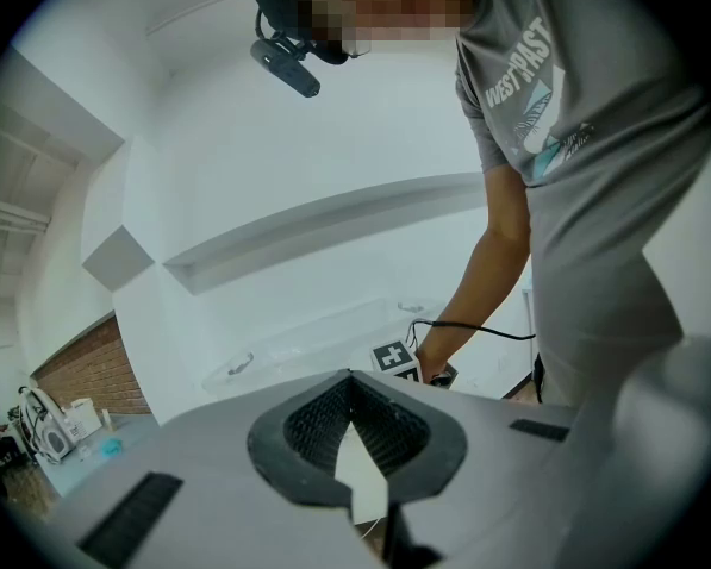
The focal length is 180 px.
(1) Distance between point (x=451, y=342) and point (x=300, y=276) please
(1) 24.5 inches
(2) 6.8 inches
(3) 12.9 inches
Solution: 1
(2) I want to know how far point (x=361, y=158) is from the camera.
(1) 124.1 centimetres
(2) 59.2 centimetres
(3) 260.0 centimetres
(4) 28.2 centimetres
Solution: 2
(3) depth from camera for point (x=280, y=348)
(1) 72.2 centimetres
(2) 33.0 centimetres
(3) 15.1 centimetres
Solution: 1
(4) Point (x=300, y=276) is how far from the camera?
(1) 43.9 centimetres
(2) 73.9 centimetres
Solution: 2
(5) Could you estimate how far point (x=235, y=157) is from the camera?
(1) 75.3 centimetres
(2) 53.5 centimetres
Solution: 2
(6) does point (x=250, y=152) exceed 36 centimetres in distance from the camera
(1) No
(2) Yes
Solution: 2
